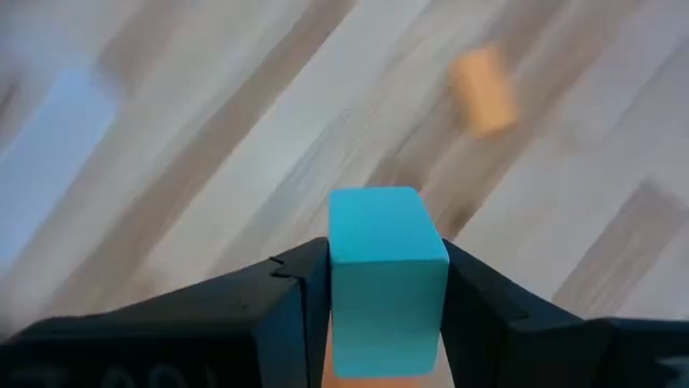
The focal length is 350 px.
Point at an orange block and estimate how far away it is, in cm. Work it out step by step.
Position in the image: (481, 85)
Edge pixels: (470, 52), (497, 129)
Size in pixels = sqrt((497 - 470)^2 + (129 - 52)^2) = 82 px
Real size ≈ 6.3 cm
Depth = focal length * real size / size in pixels = 350 * 6.3 / 82 = 26.9 cm
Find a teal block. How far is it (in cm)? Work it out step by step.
Position in the image: (389, 253)
Edge pixels: (332, 284), (446, 280)
Size in pixels = sqrt((446 - 332)^2 + (284 - 280)^2) = 114 px
Real size ≈ 2.9 cm
Depth = focal length * real size / size in pixels = 350 * 2.9 / 114 = 8.9 cm
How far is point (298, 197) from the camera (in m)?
0.274
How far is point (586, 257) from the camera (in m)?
0.277
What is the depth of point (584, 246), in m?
0.277
